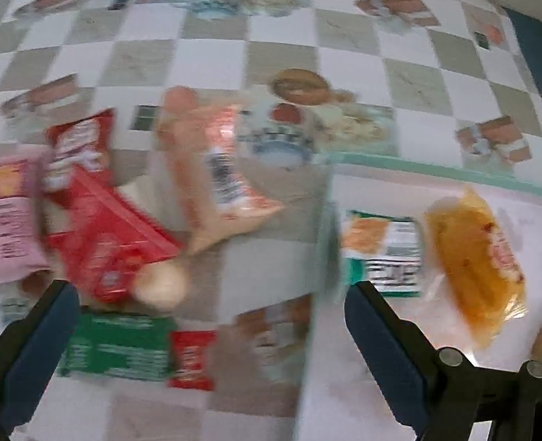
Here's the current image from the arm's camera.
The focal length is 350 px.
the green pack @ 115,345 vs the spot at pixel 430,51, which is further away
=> Out of the green pack @ 115,345 and the spot at pixel 430,51, the one further from the camera is the spot at pixel 430,51.
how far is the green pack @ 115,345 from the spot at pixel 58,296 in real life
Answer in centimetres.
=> The segment joining the spot at pixel 58,296 and the green pack @ 115,345 has a length of 11.9 cm.
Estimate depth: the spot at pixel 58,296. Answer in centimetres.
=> The spot at pixel 58,296 is at a depth of 8.7 cm.
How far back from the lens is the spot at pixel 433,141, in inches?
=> From the viewpoint of this photo, the spot at pixel 433,141 is 10.8 in away.
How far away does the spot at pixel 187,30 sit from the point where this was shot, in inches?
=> The spot at pixel 187,30 is at a depth of 11.5 in.
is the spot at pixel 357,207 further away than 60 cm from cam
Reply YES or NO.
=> NO
